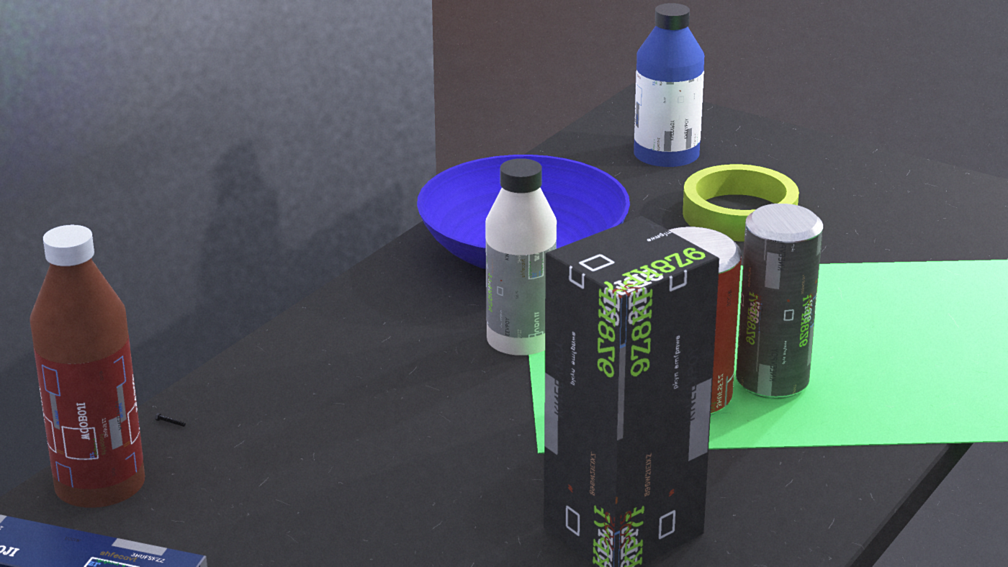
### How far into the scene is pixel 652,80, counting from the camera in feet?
5.5 feet

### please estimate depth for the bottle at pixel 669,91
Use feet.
5.5 feet

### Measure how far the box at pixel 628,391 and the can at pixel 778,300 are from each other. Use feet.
0.8 feet

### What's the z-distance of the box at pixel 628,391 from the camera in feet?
3.7 feet

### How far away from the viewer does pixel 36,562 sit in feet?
3.8 feet

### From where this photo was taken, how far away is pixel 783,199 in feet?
5.3 feet

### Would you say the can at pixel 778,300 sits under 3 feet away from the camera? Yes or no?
No

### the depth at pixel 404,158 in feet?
6.6 feet

